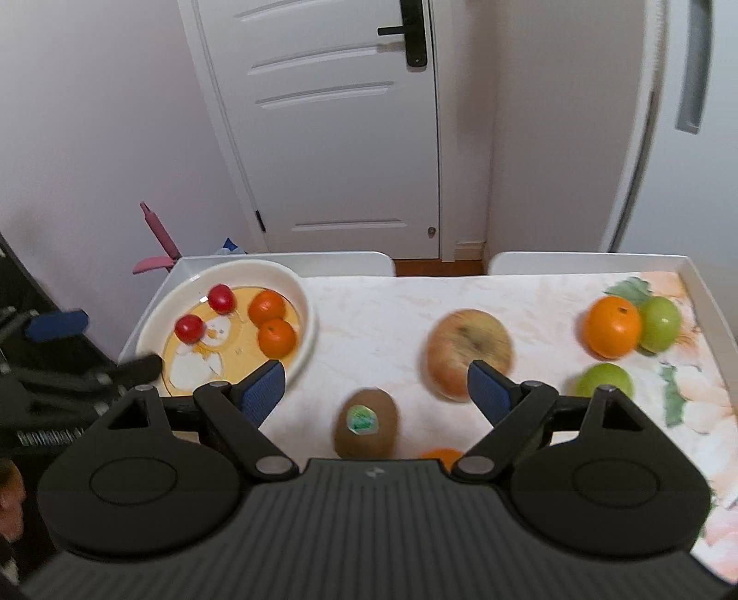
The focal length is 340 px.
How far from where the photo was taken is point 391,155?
115.6 centimetres

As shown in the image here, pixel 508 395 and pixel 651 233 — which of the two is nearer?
pixel 508 395

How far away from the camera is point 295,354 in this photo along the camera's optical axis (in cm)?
30.6

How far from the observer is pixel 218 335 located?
339mm

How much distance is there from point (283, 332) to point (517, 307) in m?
0.229

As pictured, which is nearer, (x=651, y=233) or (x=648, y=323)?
(x=648, y=323)

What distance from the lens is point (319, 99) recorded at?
1.028m

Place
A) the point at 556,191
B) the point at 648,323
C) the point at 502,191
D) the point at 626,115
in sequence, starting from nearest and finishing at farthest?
1. the point at 648,323
2. the point at 626,115
3. the point at 556,191
4. the point at 502,191

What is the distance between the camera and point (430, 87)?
3.144ft

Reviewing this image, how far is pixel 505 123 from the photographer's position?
0.857 metres

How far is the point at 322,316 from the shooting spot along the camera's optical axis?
35.0 cm

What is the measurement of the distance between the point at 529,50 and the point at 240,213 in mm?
1232

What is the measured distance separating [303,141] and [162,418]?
4.037 ft

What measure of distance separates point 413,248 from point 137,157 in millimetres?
1113

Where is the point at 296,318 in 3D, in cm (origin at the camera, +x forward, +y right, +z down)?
(34.1, -7.7, 3.3)

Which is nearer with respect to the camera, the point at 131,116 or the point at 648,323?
the point at 648,323

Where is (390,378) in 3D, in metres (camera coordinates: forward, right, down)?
(0.292, 0.015, 0.080)

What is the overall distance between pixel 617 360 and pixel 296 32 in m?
1.160

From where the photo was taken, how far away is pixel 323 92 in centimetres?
100.8

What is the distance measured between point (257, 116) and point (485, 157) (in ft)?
2.722

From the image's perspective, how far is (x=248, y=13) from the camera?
31.52 inches

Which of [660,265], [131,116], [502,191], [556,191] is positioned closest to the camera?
[660,265]

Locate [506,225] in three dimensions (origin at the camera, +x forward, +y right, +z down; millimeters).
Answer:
(999, 411, -186)
